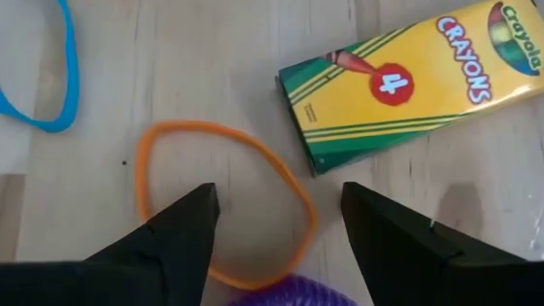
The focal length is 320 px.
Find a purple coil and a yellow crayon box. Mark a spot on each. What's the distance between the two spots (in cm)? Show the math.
Purple coil: at (299, 293), depth ~ 10.0 cm
Yellow crayon box: at (467, 61), depth ~ 10.7 cm
Offset in the image plane ~ 9.6 cm
Depth offset = 10.7 - 10.0 = 0.7 cm
Distance = sqrt(offset in the image plane**2 + depth offset**2) = sqrt(9.6**2 + 0.7**2) = 9.6 cm
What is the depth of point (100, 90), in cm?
11.5
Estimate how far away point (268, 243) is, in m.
0.107
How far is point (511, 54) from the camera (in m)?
0.107
